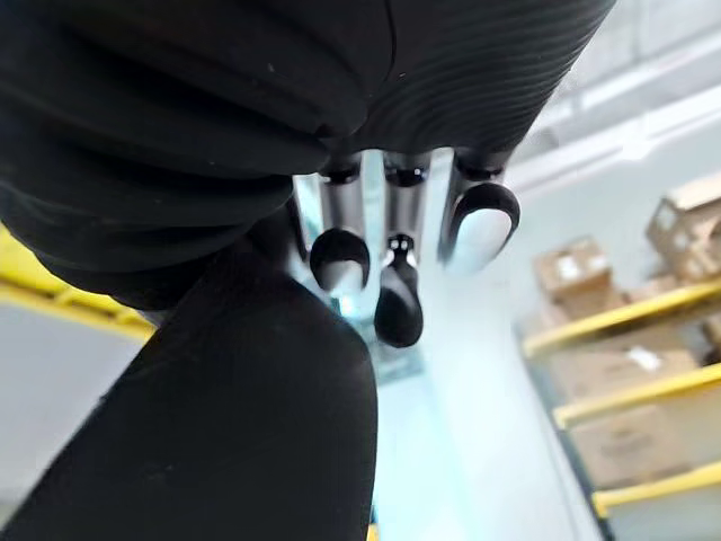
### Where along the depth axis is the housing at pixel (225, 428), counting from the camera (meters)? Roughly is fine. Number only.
0.06

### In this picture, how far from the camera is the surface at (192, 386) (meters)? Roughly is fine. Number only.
0.06

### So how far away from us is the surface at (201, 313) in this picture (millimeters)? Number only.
72

